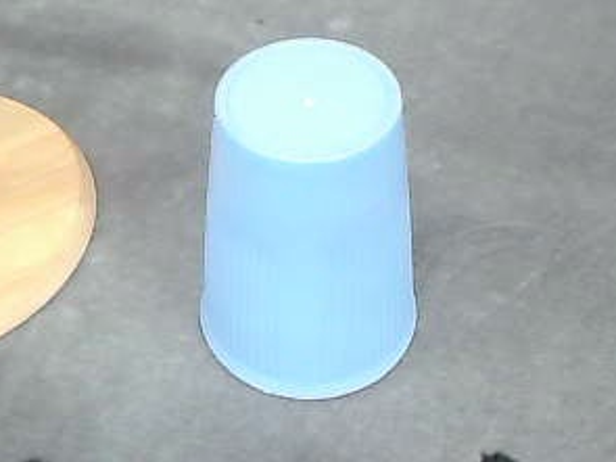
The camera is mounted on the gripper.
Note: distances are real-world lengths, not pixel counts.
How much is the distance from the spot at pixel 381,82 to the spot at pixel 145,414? 146 millimeters
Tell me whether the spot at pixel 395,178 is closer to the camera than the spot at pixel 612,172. yep
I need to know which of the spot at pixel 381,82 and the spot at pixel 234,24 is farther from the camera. the spot at pixel 234,24
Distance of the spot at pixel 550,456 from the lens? 327 millimeters
